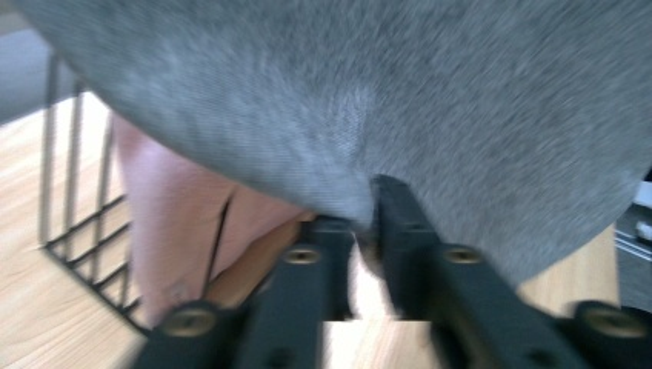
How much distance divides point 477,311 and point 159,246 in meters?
0.149

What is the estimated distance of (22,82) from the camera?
4.505 ft

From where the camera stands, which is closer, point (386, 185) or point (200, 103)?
point (200, 103)

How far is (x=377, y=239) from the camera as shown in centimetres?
9.5

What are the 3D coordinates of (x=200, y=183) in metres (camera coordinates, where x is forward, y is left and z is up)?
(0.146, 0.055, 0.000)

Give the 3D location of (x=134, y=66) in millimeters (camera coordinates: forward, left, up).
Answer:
(72, 42, 26)

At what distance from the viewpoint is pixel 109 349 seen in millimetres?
217

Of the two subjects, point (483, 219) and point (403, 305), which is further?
point (483, 219)

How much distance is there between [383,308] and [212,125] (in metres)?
0.219

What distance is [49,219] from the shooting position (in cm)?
28.0

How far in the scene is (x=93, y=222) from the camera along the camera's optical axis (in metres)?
0.281

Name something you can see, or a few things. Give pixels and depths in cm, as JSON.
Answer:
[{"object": "rack", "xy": [76, 191], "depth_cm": 30.3}, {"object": "cloth", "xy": [385, 99], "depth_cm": 11.8}]

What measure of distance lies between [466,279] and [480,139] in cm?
9.0

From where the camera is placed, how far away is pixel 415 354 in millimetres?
234

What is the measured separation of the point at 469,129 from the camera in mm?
134

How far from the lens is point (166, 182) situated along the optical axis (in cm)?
14.3

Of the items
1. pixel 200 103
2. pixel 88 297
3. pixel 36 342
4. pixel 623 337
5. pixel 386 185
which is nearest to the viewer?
pixel 623 337

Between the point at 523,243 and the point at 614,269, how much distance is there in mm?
244
